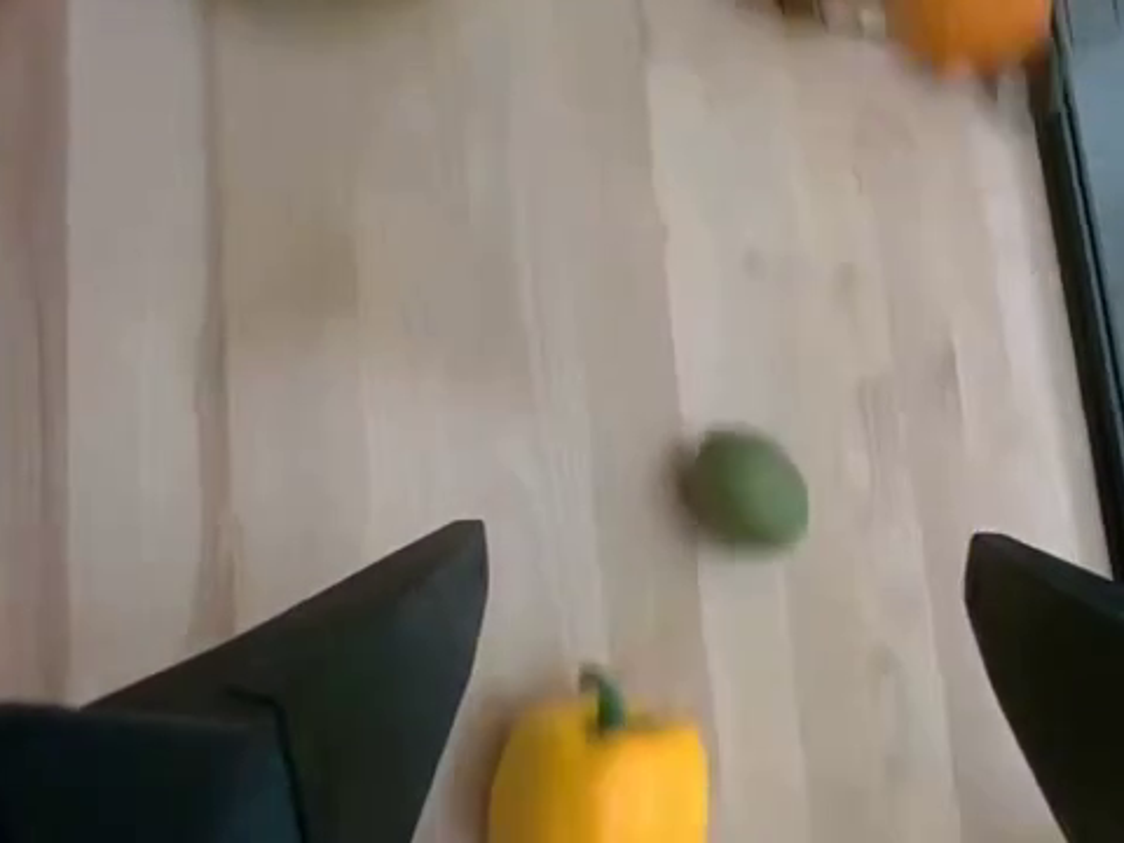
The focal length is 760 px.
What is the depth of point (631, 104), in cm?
37.4
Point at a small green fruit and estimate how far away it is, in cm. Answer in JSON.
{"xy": [745, 490], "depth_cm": 32.4}
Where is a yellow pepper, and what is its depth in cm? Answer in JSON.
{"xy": [598, 769], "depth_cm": 24.9}
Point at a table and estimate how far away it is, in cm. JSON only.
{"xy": [333, 352], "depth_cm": 29.4}
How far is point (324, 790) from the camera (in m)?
0.065
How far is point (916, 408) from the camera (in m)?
0.429
